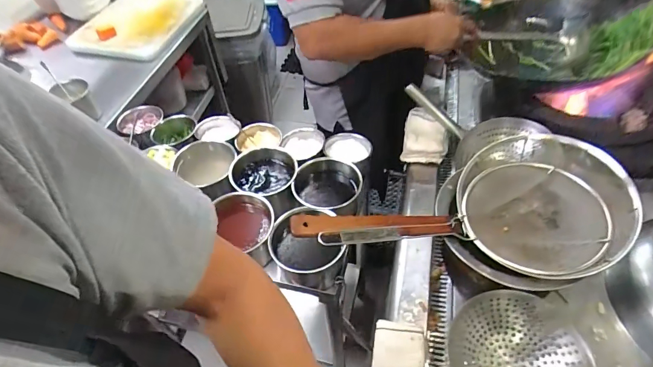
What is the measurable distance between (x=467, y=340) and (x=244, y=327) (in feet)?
1.563

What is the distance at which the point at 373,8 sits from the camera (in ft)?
2.972

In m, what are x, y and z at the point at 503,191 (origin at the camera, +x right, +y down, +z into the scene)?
(0.353, 0.015, 0.758)

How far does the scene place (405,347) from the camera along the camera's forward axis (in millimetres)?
699

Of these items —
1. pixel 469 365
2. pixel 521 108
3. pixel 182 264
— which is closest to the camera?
pixel 182 264

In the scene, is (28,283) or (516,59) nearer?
(28,283)

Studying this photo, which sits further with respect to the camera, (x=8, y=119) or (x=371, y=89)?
(x=371, y=89)

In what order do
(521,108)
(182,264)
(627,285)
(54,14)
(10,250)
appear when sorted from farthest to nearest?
(54,14) → (521,108) → (627,285) → (182,264) → (10,250)

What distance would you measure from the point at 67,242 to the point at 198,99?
1.331m

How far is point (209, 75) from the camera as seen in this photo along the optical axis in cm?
157.7

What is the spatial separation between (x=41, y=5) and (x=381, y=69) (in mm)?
1268

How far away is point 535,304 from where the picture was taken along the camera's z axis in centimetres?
68.7

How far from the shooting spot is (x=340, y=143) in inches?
38.71

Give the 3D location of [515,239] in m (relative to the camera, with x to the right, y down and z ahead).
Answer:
(0.348, 0.104, 0.701)

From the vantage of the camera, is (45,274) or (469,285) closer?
(45,274)

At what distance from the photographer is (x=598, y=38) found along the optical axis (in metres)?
0.923

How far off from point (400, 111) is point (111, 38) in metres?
0.970

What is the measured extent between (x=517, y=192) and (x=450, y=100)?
49.4 centimetres

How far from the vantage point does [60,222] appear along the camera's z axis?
19.9 cm

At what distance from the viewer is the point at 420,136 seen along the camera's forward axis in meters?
0.984

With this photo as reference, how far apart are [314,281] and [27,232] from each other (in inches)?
26.16

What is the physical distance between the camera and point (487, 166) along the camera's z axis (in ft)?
2.504

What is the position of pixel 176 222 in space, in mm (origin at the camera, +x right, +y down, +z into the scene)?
(-112, 29, 284)
